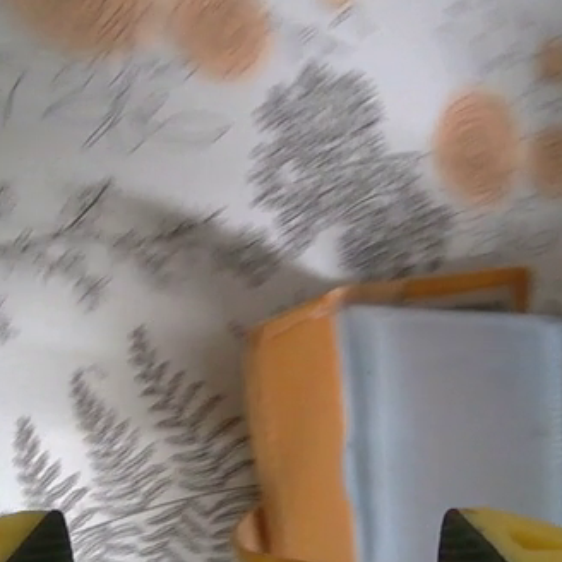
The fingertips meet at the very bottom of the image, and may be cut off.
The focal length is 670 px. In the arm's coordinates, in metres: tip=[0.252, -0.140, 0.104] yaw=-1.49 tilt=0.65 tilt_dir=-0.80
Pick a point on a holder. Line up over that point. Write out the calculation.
Holder: at (297, 417)
Going straight down, the gripper lands at: (73, 411)
Error right in the image ≈ 0.057 m
Error up in the image ≈ -0.005 m
Image right, in the arm's axes = (cos(yaw), sin(yaw)) = (cos(-1.49), sin(-1.49)) = (0.081, -0.997)
Image up, in the arm's axes = (-sin(yaw), cos(yaw)) = (0.997, 0.081)
Move = error right × image right + error up × image up = 0.057 × (0.081, -0.997) + (-0.005) × (0.997, 0.081) = (0.000, -0.057) m
New position = tip + move = (0.252, -0.140) + (0.000, -0.057) = (0.252, -0.197) m
Distance to move = √(0.000² + (-0.057)²) = 0.057 m
Lined up before the move (within 0.02 m)? 0.057 ≥ 0.02, so no
